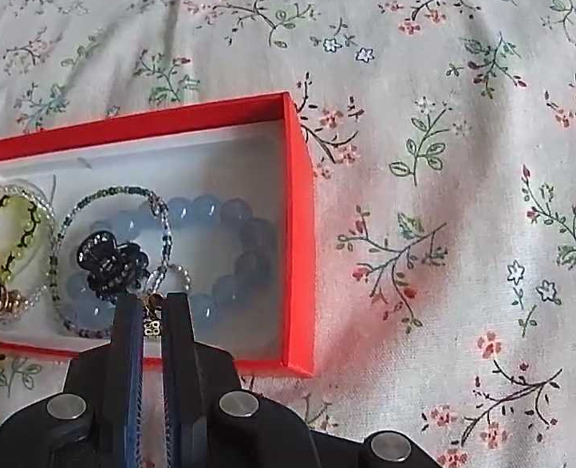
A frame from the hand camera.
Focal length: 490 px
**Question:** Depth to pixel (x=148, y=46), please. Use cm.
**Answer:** 26.7

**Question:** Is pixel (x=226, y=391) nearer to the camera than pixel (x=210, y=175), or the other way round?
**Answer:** pixel (x=226, y=391)

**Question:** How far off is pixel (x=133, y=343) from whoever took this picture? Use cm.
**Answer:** 9.5

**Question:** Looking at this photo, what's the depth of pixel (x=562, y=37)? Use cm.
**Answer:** 22.0

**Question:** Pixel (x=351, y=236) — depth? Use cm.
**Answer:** 20.5

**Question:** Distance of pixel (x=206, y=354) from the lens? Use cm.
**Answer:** 9.7

